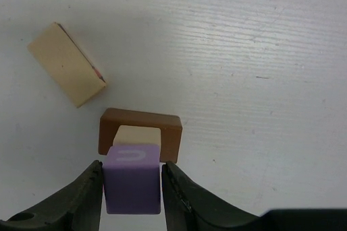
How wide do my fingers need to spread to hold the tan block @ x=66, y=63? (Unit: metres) Around 0.030 m, I'd say.
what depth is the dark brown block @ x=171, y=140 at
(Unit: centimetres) About 19.1 cm.
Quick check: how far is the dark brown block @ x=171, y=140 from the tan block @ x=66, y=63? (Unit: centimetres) It's about 9.5 cm.
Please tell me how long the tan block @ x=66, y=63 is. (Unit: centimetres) Somewhere around 5.9 cm.
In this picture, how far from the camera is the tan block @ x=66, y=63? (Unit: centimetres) Roughly 19.6 cm from the viewpoint.
